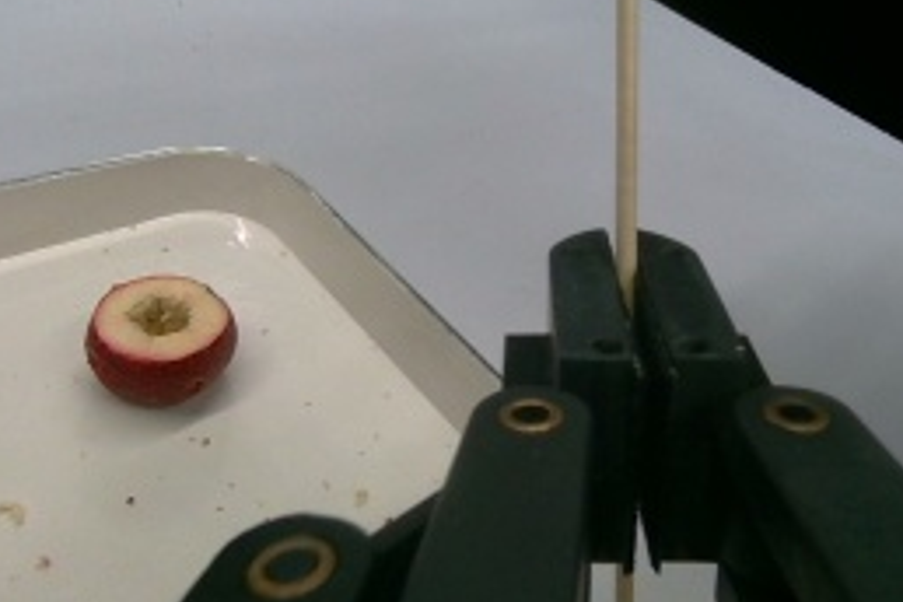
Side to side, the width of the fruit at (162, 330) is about 1.1 inches.
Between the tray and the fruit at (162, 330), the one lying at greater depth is the fruit.
